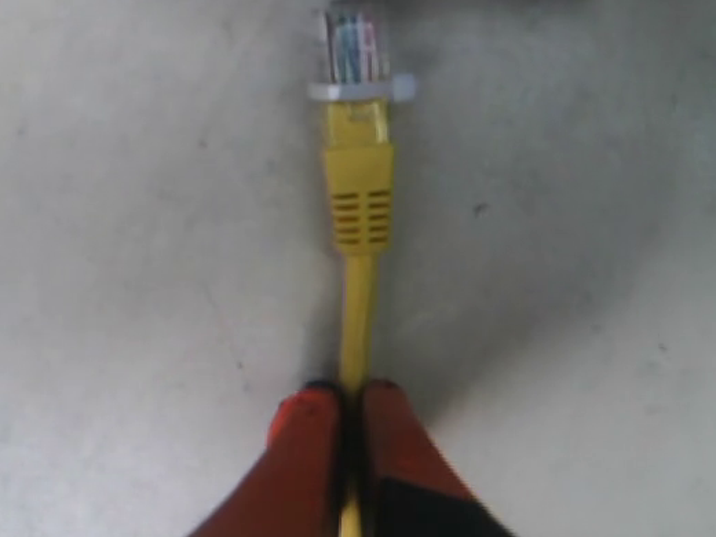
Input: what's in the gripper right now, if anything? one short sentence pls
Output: The gripper's red and black fingers are around a yellow network cable.
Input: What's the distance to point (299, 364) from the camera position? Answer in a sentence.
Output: The camera is 0.124 meters from point (299, 364).
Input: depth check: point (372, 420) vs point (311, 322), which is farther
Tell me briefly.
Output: Point (311, 322), I'd say.
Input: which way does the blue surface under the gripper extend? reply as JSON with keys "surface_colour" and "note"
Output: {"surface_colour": "grey", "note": "The surface isn't blue; it's grey with small dark specks and fills most of the view."}
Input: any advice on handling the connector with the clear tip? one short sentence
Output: Grip it by the ridged boot and avoid squeezing the clear plastic tip or its latch.
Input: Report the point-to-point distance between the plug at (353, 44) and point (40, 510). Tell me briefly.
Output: 0.098 meters or so.
